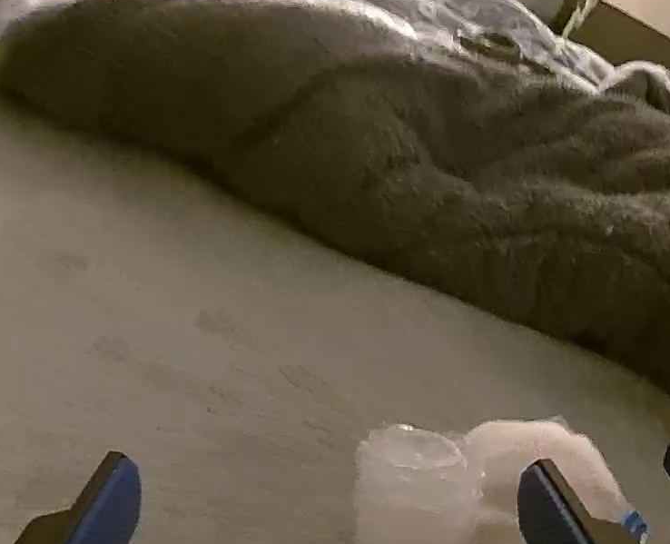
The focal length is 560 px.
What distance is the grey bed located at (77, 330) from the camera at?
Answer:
It's roughly 219 mm from the lens.
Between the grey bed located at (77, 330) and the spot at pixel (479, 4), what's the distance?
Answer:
Estimated: 1140 mm.
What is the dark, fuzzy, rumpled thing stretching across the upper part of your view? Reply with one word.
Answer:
Blanket
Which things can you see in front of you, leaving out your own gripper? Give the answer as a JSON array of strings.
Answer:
["dark fuzzy blanket", "flat greyish-beige surface", "pale pinkish-white translucent object", "shiny light-coloured fabric"]
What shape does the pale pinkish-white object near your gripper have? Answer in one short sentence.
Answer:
It has a lumpy, rounded shape.
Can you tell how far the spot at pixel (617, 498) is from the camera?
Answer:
Approximately 153 mm.
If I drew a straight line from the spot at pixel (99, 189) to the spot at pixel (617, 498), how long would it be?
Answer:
They're about 296 mm apart.
